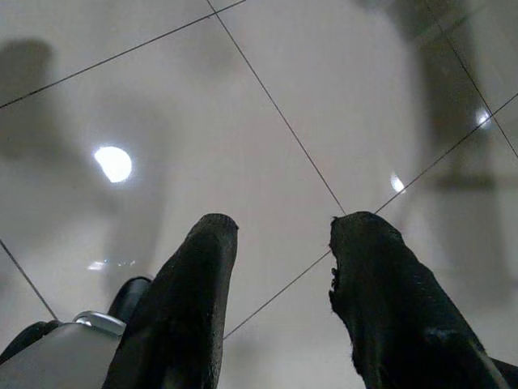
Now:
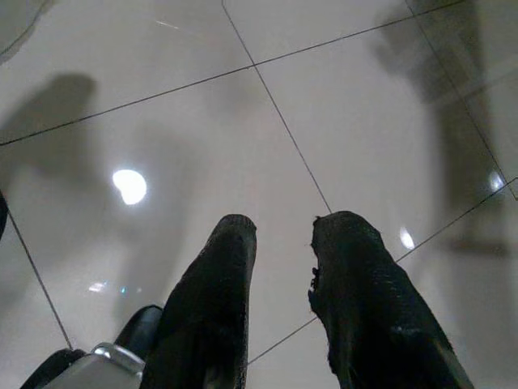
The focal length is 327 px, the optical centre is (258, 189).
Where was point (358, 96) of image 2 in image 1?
[333, 38]
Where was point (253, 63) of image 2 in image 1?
[214, 11]
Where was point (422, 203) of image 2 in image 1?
[408, 144]
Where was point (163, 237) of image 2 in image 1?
[144, 207]
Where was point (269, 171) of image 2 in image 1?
[247, 127]
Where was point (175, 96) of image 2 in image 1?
[136, 56]
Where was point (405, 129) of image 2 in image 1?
[386, 69]
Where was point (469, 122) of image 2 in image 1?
[451, 56]
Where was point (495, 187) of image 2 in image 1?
[480, 120]
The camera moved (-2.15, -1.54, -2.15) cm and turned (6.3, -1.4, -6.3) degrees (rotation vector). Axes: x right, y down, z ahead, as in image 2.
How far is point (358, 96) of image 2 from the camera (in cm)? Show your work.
Match in image 1: (333, 38)
Lens distortion: small
Without the rotation = (333, 38) rotated by (-6.3, 1.4, 6.3) degrees = (352, 88)
Parallax in y = 88 - 96 = -8 px, too small to triangulate
Estimated depth: about 88.2 cm
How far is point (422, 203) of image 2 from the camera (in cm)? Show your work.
Match in image 1: (408, 144)
Lens distortion: small
Without the rotation = (408, 144) rotated by (-6.3, 1.4, 6.3) degrees = (419, 197)
Parallax in y = 197 - 203 = -6 px, too small to triangulate
Estimated depth: about 87.8 cm
